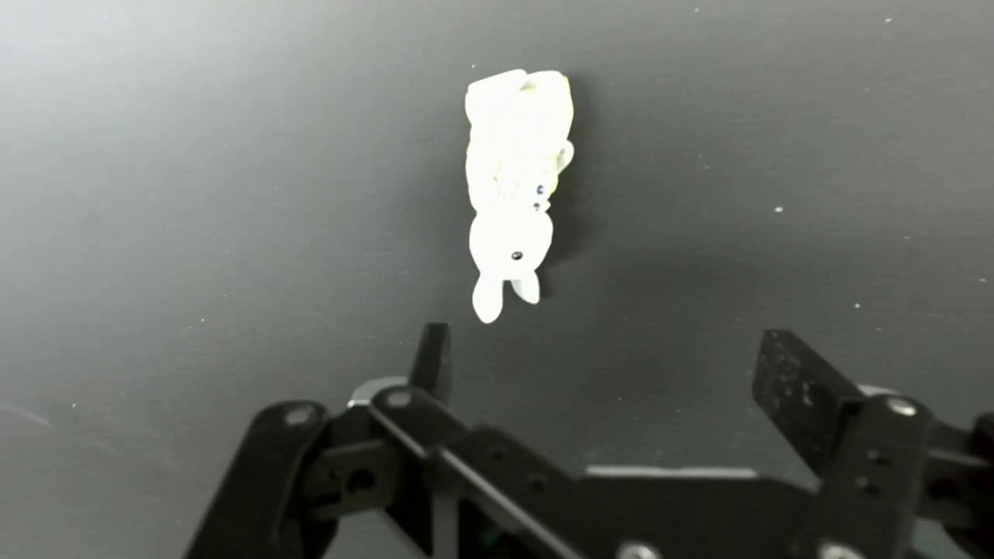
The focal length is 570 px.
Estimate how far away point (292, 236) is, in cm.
25.3
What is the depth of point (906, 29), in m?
0.21
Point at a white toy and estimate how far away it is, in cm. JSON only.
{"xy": [519, 102], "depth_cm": 20.3}
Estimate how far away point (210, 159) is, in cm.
24.1
